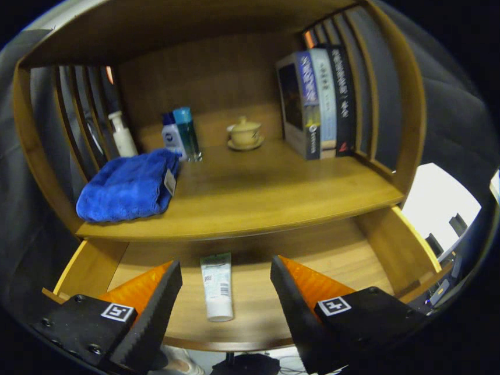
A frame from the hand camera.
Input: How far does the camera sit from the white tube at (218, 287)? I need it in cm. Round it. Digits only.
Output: 25
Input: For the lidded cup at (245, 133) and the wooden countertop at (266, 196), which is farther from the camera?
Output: lidded cup
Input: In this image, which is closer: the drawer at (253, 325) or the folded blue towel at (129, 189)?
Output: drawer
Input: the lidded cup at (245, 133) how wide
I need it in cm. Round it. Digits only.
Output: 7
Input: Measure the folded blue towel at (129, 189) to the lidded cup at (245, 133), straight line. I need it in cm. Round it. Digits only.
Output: 29
